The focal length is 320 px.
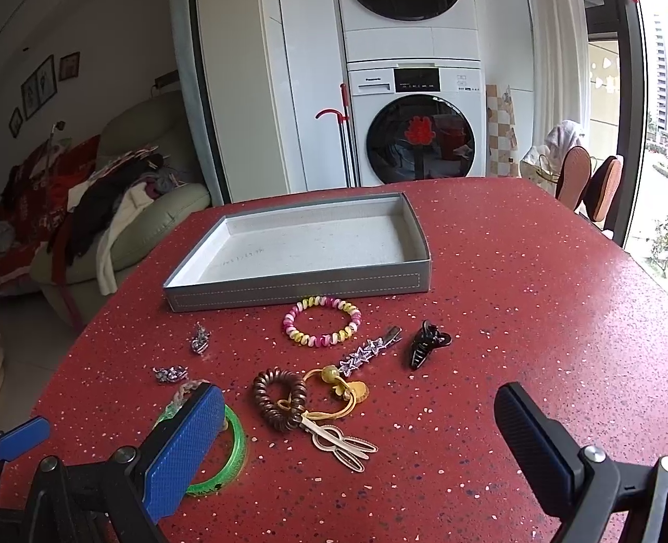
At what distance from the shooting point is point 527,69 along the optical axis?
1.157 metres

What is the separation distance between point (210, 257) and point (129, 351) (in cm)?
18.4

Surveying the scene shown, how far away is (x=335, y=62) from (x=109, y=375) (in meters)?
1.401

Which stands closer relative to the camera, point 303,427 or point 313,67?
point 303,427

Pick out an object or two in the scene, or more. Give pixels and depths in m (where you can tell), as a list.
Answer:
- sparkly star clip (369, 350): 0.242 m
- brown coil hair tie (277, 399)
- yellow cord keyring (338, 407)

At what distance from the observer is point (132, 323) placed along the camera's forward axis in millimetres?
347

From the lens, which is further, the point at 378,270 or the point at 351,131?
the point at 351,131

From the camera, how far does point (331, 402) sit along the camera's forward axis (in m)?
0.215

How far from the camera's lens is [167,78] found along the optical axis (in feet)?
5.488

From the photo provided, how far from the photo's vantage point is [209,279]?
0.391 meters

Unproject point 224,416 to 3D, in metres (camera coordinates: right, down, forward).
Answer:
(-0.042, 0.053, 0.106)

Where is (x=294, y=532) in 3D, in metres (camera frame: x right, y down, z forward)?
(-0.026, 0.145, 0.135)

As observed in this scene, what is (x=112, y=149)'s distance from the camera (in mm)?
1440

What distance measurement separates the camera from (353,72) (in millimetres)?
1186

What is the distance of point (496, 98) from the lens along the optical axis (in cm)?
118.6

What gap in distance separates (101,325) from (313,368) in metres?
0.324

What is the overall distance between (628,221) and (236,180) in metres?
1.601

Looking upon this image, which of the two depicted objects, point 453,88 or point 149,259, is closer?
point 149,259
